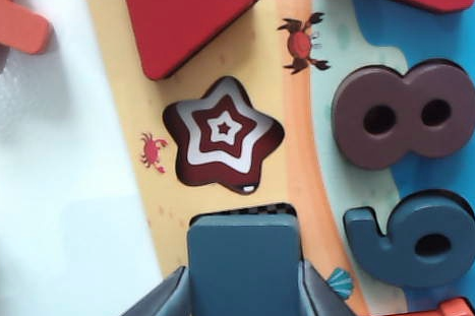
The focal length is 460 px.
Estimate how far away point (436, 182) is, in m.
0.143
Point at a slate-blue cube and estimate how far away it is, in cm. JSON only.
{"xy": [243, 255], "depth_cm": 12.4}
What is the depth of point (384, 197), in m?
0.145
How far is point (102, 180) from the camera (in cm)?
14.7
